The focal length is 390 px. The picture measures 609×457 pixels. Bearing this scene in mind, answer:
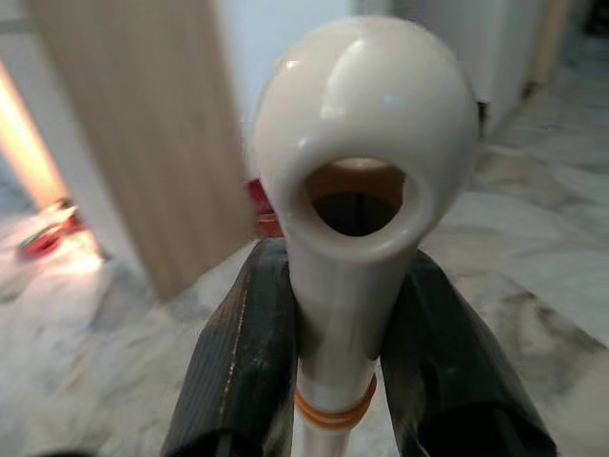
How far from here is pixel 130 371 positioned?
96.8 centimetres

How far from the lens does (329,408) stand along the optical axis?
9.9 centimetres

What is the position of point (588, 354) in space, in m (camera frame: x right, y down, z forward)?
(0.639, 0.293, 0.887)

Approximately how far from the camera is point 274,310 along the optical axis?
0.206ft

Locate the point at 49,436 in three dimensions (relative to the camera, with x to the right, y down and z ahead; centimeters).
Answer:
(-57.8, 46.6, 85.9)

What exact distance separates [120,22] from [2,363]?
932 millimetres

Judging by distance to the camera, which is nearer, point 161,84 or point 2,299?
point 161,84

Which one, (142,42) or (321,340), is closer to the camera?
(321,340)

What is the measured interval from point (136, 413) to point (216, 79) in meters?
0.85

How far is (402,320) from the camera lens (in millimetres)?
70

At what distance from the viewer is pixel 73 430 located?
86.3 centimetres

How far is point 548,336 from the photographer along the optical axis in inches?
36.59

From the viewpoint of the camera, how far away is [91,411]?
89.3cm

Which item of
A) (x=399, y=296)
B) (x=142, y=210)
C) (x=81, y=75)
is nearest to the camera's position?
(x=399, y=296)

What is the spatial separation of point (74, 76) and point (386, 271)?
988 millimetres

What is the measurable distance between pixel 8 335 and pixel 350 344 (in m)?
1.40

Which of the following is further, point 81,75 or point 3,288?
point 3,288

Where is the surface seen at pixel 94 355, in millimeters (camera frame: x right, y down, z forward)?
(-568, 341, 1022)

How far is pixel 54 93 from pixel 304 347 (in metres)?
1.03

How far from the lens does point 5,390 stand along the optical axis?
3.168 feet

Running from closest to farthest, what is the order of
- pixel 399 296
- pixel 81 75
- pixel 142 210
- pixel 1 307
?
pixel 399 296 → pixel 81 75 → pixel 142 210 → pixel 1 307

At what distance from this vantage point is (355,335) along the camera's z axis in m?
0.07

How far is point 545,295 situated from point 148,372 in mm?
1047
